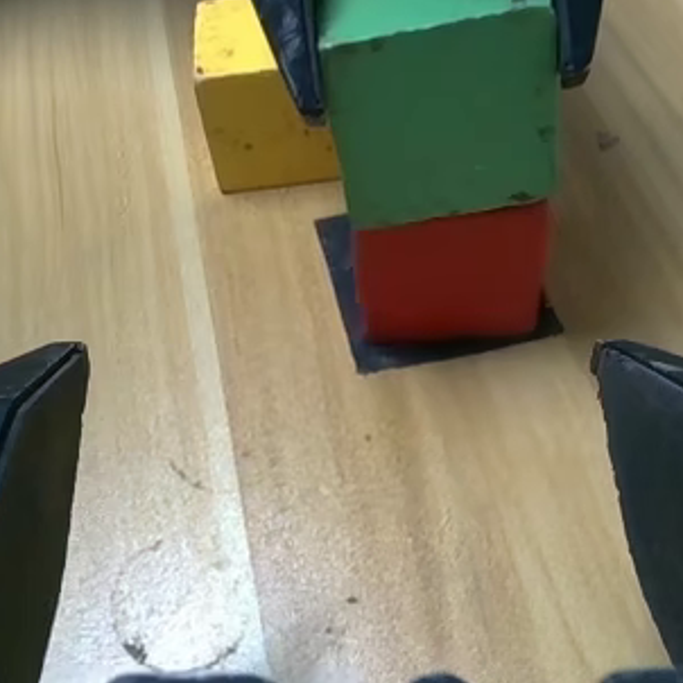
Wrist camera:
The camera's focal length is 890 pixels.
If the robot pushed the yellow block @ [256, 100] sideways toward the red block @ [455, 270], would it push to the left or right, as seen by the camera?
right
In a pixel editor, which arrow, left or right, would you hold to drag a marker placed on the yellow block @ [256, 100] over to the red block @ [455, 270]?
right
